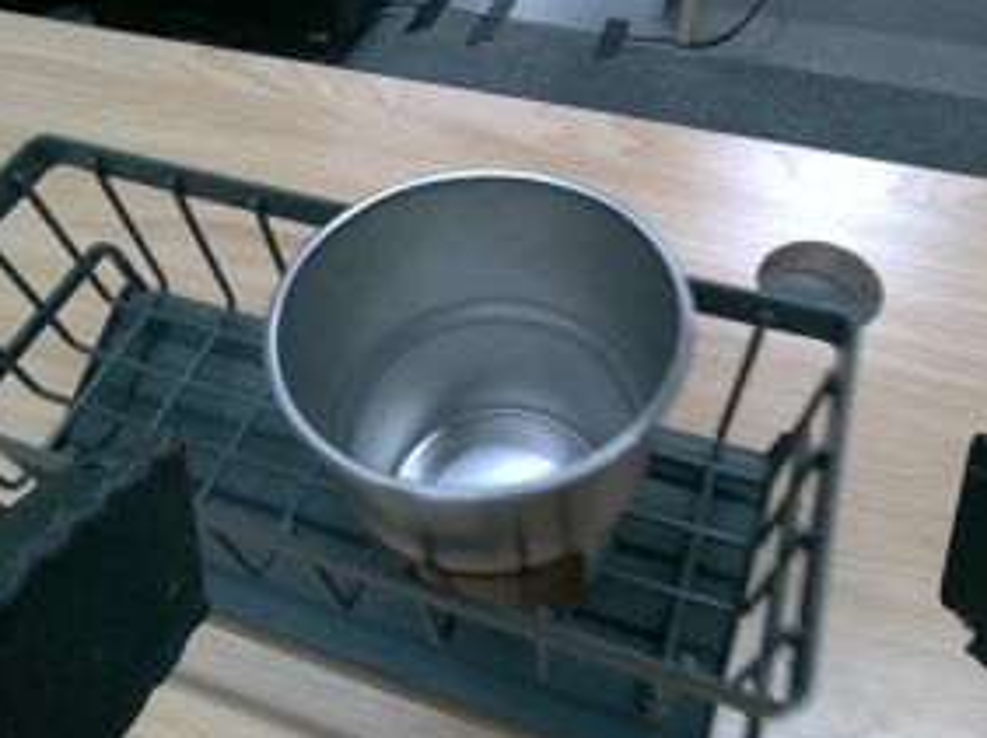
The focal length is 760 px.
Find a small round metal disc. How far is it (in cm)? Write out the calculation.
Pixel: (817, 278)
Edges: (765, 258), (885, 299)
Size in the image = sqrt((885 - 765)**2 + (299 - 258)**2) = 127 px
Actual size ~ 5.0 cm
Depth = focal length * actual size / size in the image = 760 * 5.0 / 127 = 29.9 cm
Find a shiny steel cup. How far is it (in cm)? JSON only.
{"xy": [484, 365], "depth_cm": 19.6}
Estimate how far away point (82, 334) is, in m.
0.31
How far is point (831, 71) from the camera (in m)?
1.44
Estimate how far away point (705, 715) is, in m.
0.20
